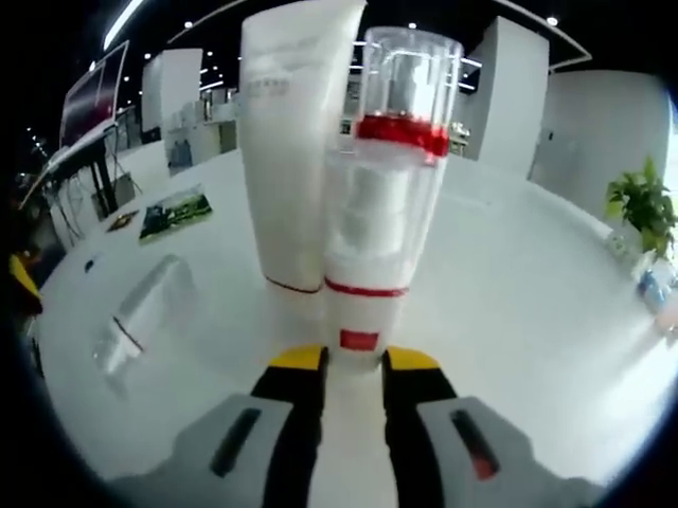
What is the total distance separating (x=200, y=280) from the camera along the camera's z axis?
0.547 ft

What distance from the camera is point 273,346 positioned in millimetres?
132

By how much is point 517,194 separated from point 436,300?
62.3cm

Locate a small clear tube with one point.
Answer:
(144, 306)

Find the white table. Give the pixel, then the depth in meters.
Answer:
(531, 316), 0.163 meters

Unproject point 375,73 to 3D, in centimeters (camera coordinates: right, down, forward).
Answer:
(1.0, -7.0, 6.7)

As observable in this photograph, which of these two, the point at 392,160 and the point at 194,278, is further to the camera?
the point at 194,278

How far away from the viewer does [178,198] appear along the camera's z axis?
0.978 feet

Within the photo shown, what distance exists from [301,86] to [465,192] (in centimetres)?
46.7

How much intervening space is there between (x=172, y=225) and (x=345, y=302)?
0.289 metres

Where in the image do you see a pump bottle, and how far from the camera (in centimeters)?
(379, 229), 6.1 centimeters

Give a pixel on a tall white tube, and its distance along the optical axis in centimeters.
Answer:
[296, 139], 7.8 centimeters

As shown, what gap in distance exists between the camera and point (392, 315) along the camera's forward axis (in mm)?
78

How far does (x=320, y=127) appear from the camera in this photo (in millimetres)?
77

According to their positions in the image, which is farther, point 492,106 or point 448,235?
point 492,106

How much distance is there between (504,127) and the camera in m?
1.691

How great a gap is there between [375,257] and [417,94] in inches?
2.40

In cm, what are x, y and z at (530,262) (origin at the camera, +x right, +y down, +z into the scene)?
(25.7, 1.9, 24.2)

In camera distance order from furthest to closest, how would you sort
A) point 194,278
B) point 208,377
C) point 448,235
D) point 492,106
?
point 492,106
point 448,235
point 194,278
point 208,377

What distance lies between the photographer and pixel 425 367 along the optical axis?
3.24 inches

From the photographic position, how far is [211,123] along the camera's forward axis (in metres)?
2.473
